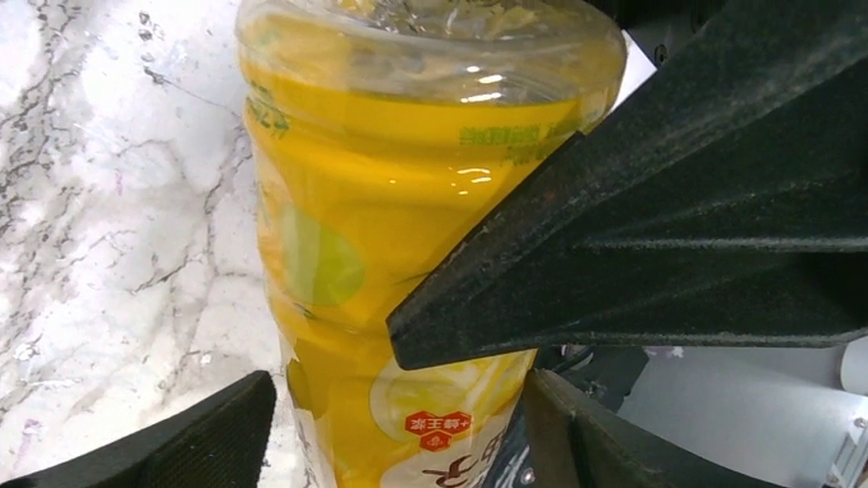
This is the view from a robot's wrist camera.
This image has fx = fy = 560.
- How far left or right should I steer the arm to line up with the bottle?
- 0.007 meters to the right
